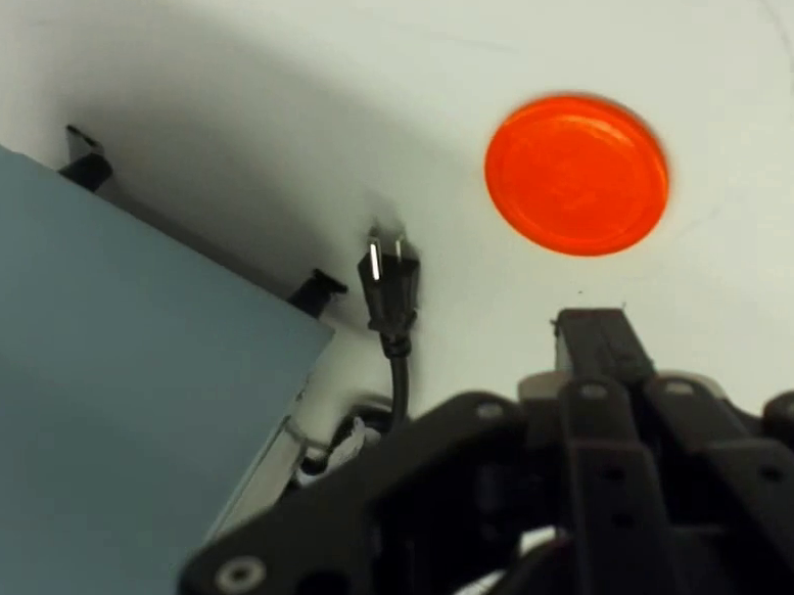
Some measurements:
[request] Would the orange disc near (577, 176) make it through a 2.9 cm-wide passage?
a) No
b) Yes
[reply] a
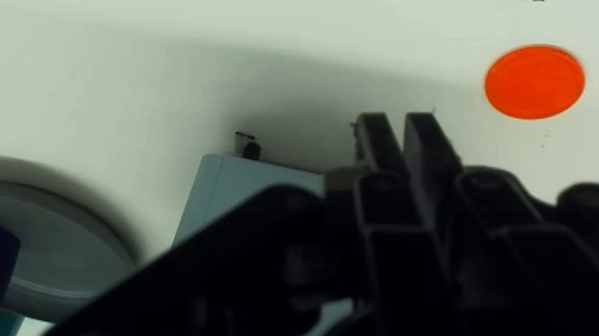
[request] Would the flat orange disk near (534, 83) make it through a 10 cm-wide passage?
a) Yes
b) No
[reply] a
